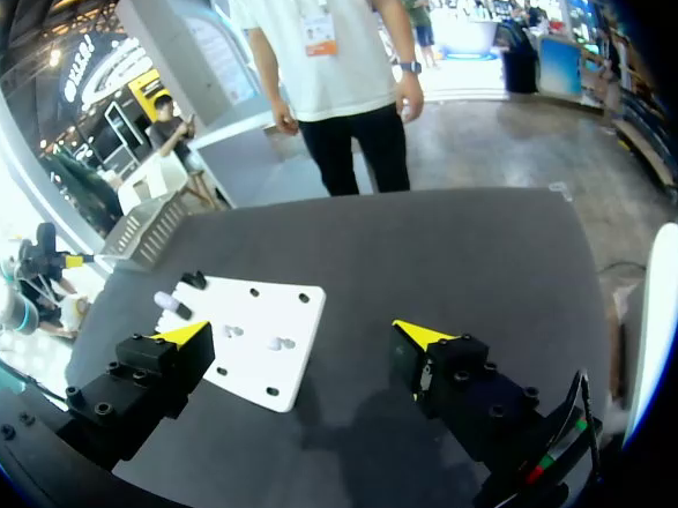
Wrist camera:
What's the depth to the board @ (x=263, y=312) in m? Format: JSON
Answer:
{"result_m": 0.306}
What's the depth to the spot at pixel (x=292, y=184) in m? Format: JSON
Answer:
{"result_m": 1.822}
What's the depth to the spot at pixel (x=150, y=330) in m? Format: JSON
Answer:
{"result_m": 0.347}
What's the depth to the spot at pixel (x=255, y=177) in m? Format: JSON
Answer:
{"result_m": 1.897}
What's the depth to the spot at pixel (x=185, y=126) in m? Format: JSON
Answer:
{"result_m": 1.559}
What's the depth to the spot at pixel (x=150, y=94) in m? Format: JSON
Answer:
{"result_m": 3.346}
Farther one, the spot at pixel (x=370, y=38) or the spot at pixel (x=352, y=200)? Format: JSON
Answer:
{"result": "spot at pixel (x=370, y=38)"}
What is the true 3D distance from the board @ (x=263, y=312) to the spot at pixel (x=255, y=177) in m? Format: JSON
Answer:
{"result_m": 1.845}
